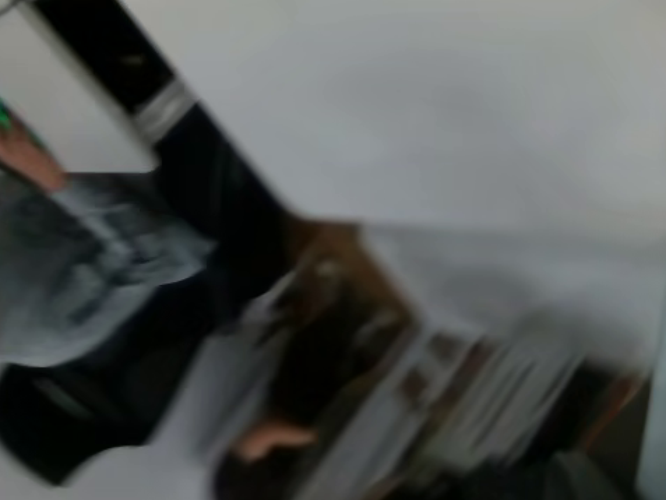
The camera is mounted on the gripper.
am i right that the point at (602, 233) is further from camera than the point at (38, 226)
no
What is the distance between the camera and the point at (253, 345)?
2.36 m
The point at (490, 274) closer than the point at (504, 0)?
no
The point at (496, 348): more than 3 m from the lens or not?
no
